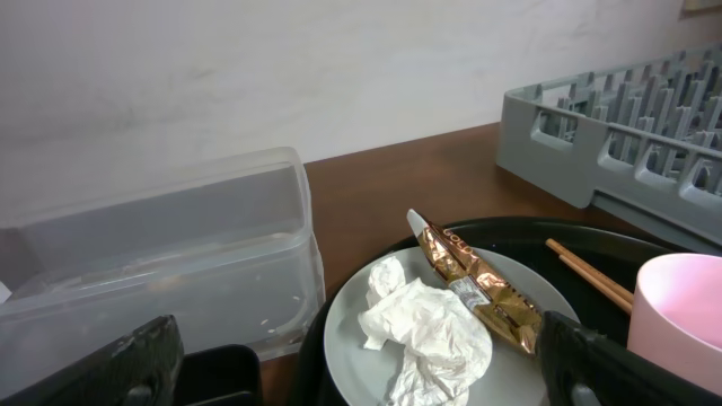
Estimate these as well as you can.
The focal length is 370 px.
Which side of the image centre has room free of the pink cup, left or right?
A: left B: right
A
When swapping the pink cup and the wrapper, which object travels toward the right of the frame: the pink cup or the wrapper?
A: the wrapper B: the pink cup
A
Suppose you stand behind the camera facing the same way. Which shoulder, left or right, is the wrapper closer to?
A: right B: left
A
